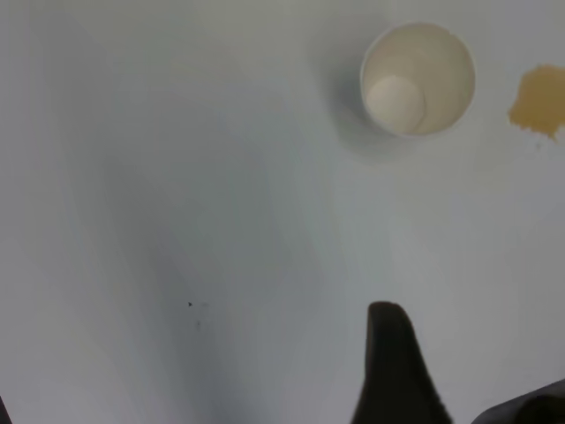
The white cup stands 9 centimeters high.
